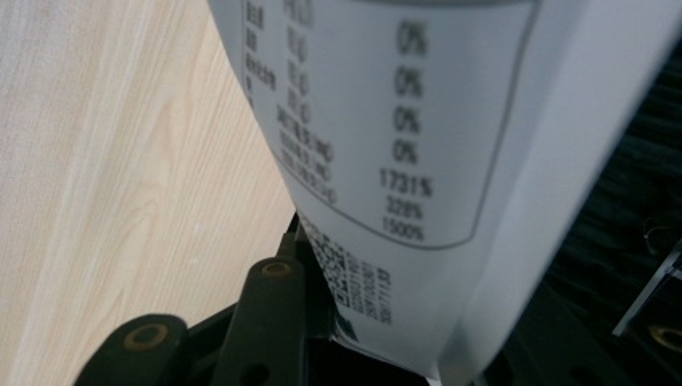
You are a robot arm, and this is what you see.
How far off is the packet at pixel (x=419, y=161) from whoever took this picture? 0.047 m
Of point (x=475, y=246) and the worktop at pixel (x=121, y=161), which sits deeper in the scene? the worktop at pixel (x=121, y=161)
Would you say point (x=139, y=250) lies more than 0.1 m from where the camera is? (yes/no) yes
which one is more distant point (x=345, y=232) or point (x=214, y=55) point (x=214, y=55)
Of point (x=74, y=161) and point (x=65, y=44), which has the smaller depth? point (x=65, y=44)
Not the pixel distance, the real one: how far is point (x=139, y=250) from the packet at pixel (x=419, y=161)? 0.281 m
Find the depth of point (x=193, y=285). 0.376 m
